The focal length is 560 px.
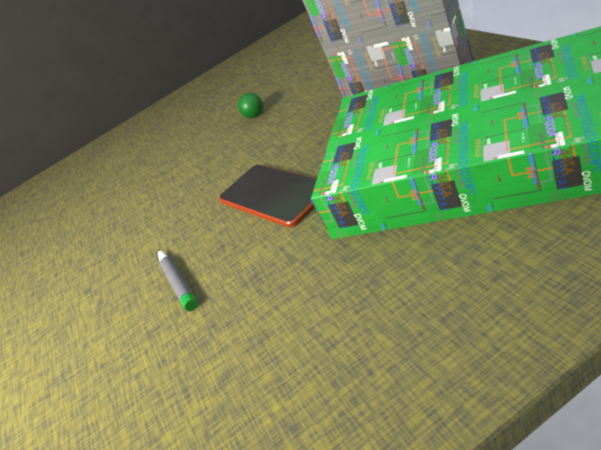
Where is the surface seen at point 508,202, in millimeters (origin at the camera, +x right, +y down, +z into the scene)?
(185, -20, 496)

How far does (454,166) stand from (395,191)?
5.8 centimetres

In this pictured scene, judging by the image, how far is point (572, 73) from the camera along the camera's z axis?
0.518 meters

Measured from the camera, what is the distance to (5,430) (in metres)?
0.562

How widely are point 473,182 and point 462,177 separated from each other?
10mm

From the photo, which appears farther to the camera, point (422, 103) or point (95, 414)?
point (422, 103)

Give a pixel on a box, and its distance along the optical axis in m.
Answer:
[383, 12], 0.632 m

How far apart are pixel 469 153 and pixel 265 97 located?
0.511 m

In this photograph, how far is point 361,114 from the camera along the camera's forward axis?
628mm

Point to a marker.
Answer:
(177, 283)

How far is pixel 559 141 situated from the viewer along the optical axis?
0.454 meters

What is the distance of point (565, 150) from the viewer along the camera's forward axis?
45.0 cm

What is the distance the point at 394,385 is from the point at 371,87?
415 mm

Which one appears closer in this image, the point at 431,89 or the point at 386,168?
the point at 386,168

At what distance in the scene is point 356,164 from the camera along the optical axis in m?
0.555

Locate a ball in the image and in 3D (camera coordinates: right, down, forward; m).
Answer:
(250, 106), at (-0.077, -0.183, 0.860)

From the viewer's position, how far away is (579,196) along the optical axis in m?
0.476

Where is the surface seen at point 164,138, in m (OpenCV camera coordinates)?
(-0.237, -0.152, 0.982)

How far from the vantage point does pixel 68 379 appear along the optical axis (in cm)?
58.1
